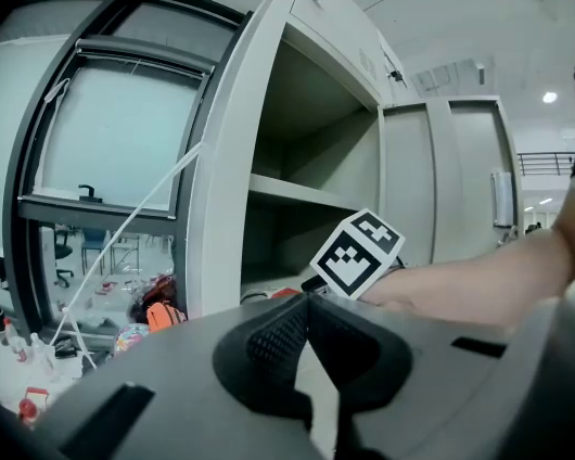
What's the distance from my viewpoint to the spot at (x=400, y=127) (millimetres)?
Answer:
240 mm.
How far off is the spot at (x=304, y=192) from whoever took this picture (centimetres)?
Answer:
23.4 cm.
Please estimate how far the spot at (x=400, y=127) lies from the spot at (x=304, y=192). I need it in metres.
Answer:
0.246 m.
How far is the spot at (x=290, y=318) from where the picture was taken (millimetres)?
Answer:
89 mm.
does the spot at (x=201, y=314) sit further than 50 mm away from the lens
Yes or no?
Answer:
Yes.
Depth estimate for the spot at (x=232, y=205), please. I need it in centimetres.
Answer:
12.4 cm.
